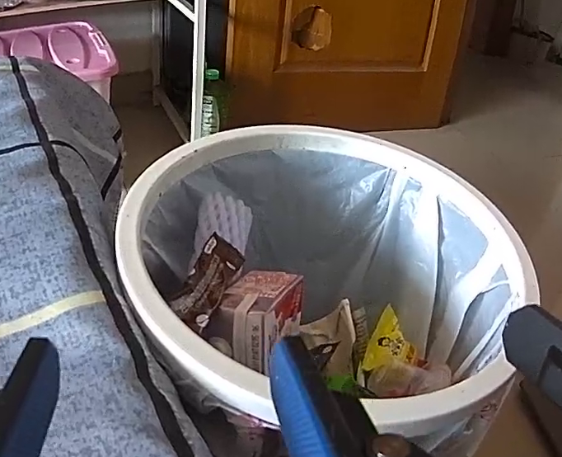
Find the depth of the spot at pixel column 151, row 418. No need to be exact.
17 cm
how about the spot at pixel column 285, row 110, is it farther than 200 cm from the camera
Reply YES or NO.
NO
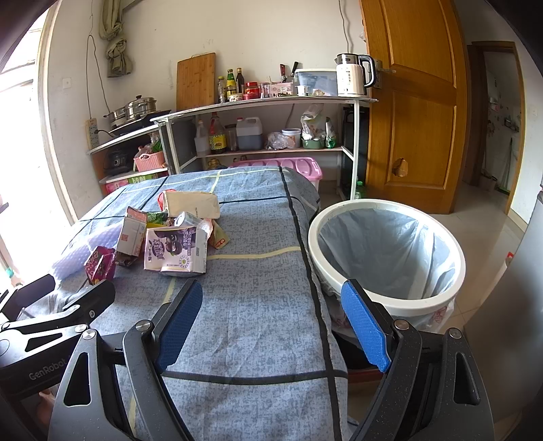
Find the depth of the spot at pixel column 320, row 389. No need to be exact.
12 cm
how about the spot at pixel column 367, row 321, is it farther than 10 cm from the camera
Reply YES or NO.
NO
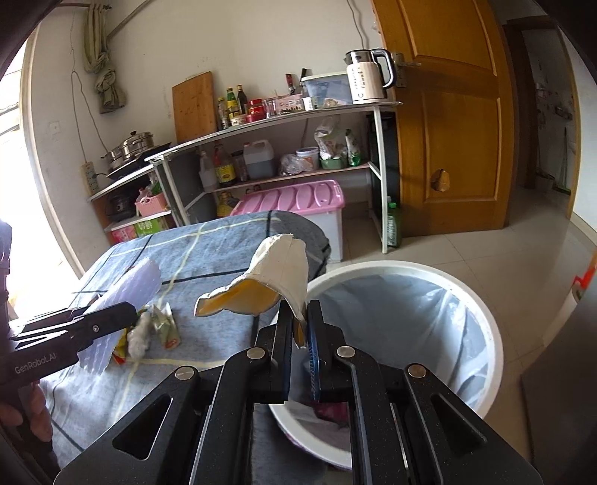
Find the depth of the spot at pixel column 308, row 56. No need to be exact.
97 cm
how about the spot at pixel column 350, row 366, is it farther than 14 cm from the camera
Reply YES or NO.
NO
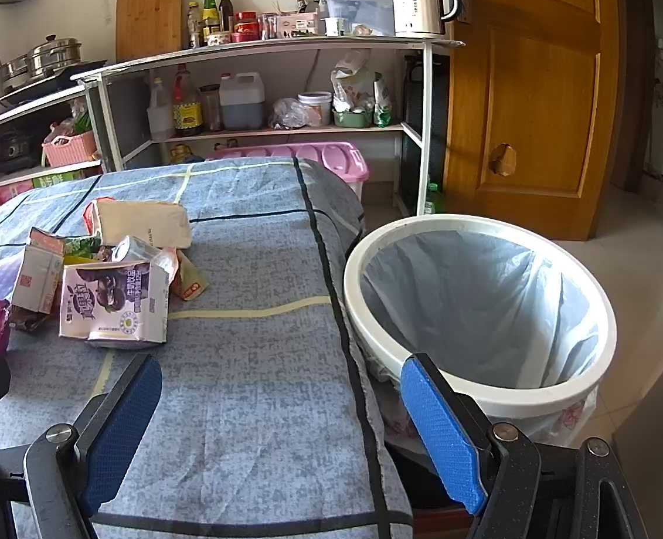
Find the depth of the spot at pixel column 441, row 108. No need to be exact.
119 cm
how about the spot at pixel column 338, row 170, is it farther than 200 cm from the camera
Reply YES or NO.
NO
